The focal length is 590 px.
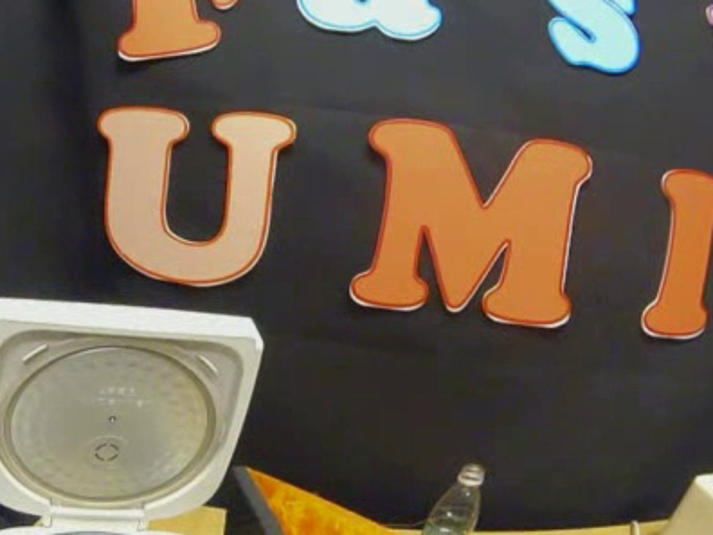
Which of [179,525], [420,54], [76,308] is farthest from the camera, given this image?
[420,54]

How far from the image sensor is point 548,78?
88.4 centimetres

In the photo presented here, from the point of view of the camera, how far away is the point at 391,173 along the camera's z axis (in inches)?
34.72

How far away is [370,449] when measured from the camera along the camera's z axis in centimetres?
90.5

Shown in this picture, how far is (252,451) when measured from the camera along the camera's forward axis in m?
0.91

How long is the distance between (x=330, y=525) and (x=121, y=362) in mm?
379

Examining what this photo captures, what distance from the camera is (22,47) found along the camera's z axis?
0.91 m

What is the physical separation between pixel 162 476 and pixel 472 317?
21.56 inches

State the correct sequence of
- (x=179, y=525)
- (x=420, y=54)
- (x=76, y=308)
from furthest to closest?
1. (x=420, y=54)
2. (x=179, y=525)
3. (x=76, y=308)

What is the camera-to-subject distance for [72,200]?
946mm

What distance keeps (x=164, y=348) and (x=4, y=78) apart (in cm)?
83.7

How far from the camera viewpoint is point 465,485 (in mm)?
623

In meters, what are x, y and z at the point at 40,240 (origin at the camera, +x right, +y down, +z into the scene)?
(-0.581, -0.057, 0.949)

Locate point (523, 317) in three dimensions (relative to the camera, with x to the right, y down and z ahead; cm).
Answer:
(27.4, 8.7, 89.6)

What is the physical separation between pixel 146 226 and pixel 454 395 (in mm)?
597

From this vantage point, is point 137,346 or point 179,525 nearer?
point 137,346

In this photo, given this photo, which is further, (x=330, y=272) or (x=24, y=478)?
(x=330, y=272)

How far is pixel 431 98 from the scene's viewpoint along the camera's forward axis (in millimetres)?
887

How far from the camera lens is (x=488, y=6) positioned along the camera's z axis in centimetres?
88.1

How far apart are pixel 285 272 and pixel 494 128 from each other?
1.391 feet

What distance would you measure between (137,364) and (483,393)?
61.1 centimetres

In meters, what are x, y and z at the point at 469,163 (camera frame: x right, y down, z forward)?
(0.186, -0.175, 0.888)
